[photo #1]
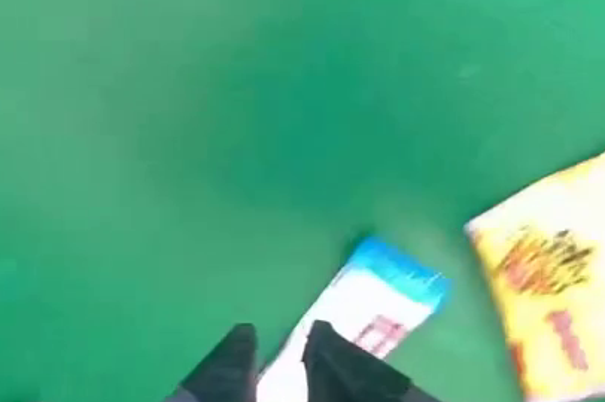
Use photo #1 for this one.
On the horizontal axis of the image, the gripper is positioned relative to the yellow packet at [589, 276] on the left.
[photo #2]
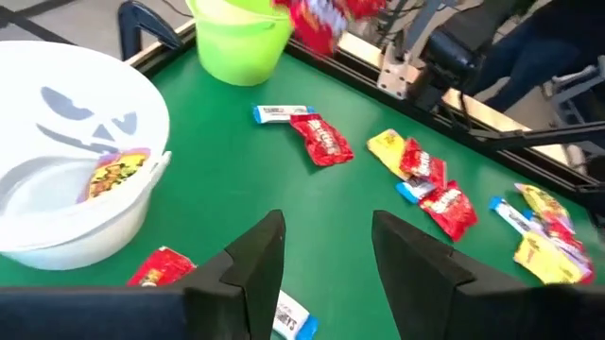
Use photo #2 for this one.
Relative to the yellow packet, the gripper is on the right.
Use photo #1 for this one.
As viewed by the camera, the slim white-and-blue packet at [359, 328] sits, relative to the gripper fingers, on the right.
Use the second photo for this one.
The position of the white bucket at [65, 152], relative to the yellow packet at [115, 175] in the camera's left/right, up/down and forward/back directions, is 6.0 cm left, 2.2 cm up and 2.1 cm forward.
